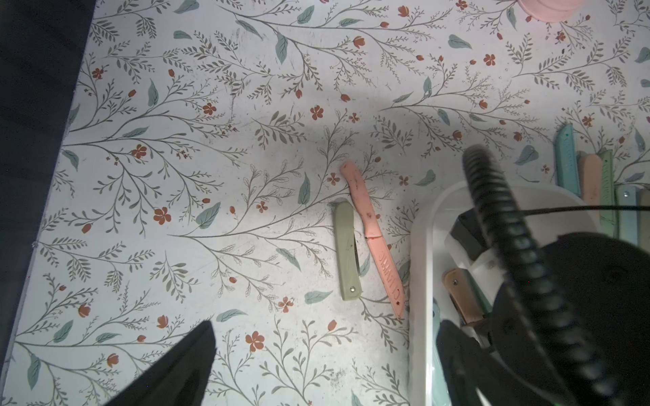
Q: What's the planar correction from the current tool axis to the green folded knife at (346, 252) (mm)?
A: Right: 23 mm / down: 70 mm
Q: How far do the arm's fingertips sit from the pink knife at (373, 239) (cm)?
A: 16.9 cm
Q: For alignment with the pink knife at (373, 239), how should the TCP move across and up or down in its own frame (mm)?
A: Right: 54 mm / down: 62 mm
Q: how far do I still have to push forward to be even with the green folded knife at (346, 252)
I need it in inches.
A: 5.3 in
